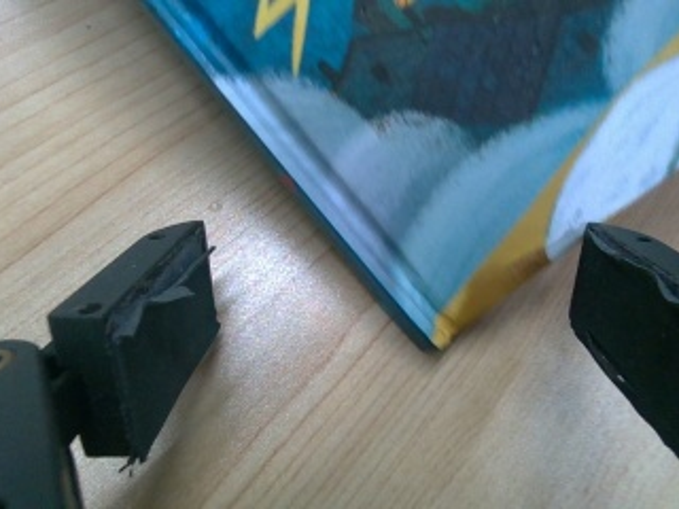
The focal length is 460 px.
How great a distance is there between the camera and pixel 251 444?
0.308ft

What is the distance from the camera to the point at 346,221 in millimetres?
113

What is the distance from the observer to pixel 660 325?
0.070 meters

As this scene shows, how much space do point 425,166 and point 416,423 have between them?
0.061 m

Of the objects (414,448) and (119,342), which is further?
(414,448)

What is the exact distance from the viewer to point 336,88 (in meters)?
0.119

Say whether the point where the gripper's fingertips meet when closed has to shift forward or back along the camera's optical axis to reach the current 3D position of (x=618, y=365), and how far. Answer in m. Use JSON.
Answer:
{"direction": "back", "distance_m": 0.030}

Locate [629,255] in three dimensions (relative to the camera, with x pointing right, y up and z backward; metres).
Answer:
(0.052, 0.000, -0.079)

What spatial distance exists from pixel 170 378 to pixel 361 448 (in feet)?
0.139

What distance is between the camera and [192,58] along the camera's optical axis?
0.411ft

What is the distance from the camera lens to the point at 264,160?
4.86 inches

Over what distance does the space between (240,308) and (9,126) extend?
0.252 feet

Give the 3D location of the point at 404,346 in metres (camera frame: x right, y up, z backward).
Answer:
(0.015, -0.021, -0.105)

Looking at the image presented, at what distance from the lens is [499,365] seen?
10.5 centimetres

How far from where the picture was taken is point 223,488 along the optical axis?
0.295 ft

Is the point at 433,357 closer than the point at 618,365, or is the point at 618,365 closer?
the point at 618,365

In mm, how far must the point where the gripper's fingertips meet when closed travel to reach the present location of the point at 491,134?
39

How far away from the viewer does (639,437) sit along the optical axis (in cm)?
10.1

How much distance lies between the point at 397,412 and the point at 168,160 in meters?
0.084

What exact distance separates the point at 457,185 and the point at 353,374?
0.052 metres

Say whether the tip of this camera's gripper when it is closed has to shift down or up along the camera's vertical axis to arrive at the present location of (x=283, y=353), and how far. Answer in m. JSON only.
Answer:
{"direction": "down", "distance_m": 0.020}

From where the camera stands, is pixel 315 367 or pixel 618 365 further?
pixel 315 367

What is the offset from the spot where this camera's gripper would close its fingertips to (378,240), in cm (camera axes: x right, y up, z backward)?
(-0.6, 0.5, -0.1)

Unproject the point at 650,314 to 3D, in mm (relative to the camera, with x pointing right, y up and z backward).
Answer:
(51, -10, -72)

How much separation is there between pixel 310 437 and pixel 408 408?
0.86 inches
